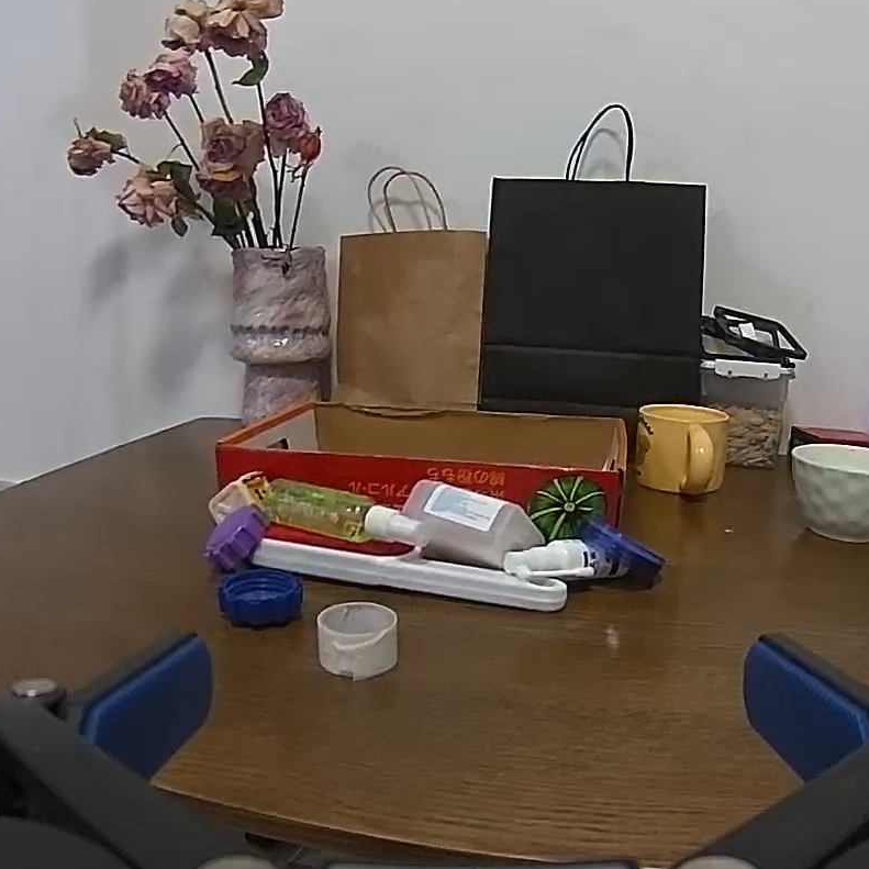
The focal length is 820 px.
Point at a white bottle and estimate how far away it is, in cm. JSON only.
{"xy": [457, 524], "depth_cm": 54.2}
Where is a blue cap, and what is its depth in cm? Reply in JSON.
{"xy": [249, 598], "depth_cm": 47.7}
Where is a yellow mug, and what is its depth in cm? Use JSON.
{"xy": [683, 439], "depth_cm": 79.2}
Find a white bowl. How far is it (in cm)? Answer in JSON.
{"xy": [848, 494], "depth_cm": 64.0}
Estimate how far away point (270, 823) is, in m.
0.307
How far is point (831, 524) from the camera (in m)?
0.660
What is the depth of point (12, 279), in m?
1.212
